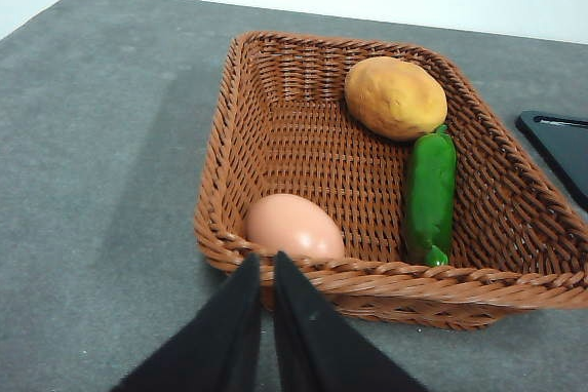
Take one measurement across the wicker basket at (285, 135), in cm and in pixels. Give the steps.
Physical size ≈ 19.5 cm
Edges: (205, 161), (565, 201)
Apparent size = √((565 − 205)² + (201 − 161)²) = 362 px
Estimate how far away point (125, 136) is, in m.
0.379
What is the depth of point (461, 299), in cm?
19.5
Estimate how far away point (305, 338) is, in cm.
8.0
